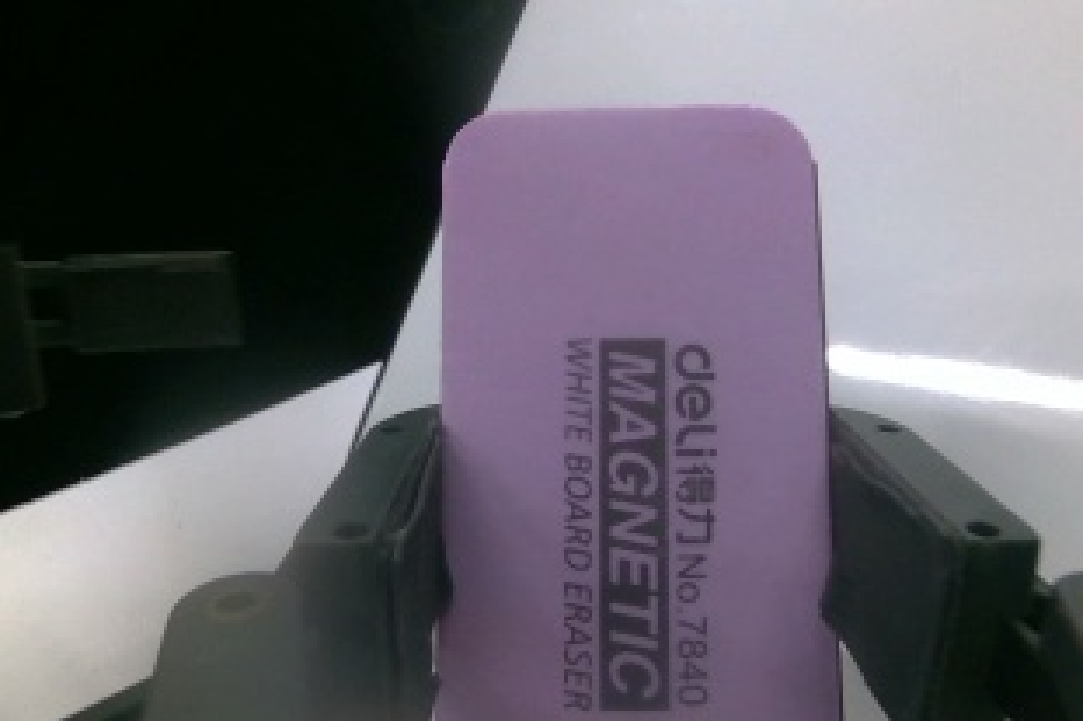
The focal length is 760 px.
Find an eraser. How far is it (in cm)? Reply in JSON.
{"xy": [635, 708], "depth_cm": 8.2}
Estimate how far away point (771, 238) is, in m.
0.09
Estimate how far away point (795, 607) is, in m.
0.08
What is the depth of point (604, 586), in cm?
8.3
